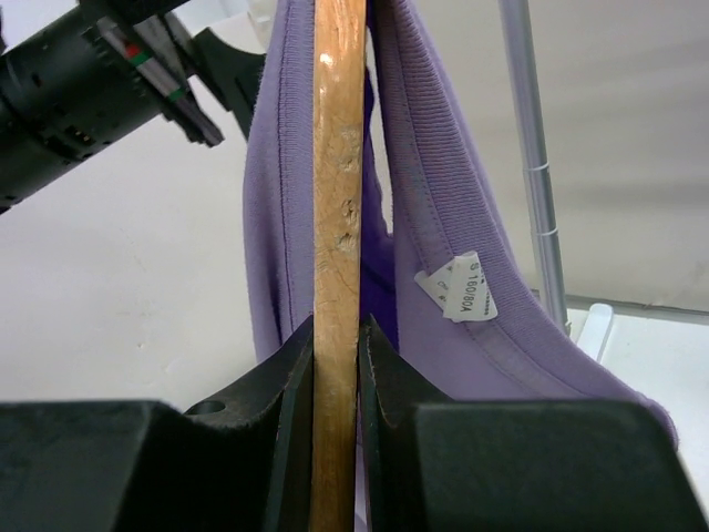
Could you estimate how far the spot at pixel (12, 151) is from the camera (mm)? ~214 millimetres.
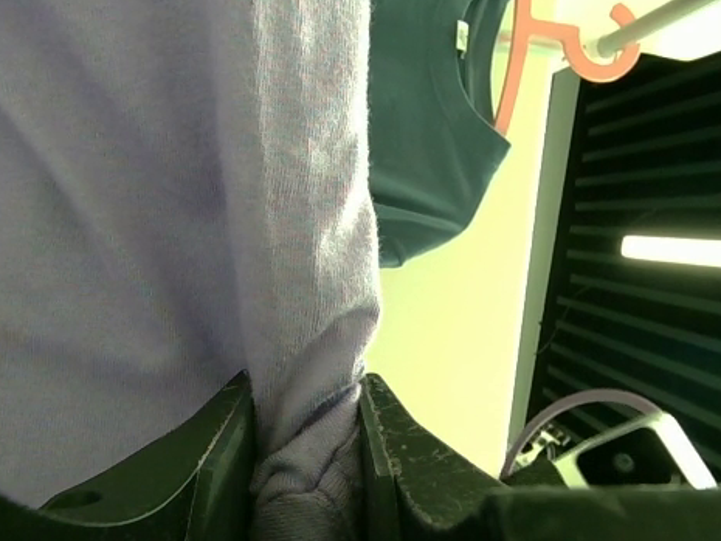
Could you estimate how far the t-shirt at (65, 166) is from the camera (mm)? ~144 millimetres.
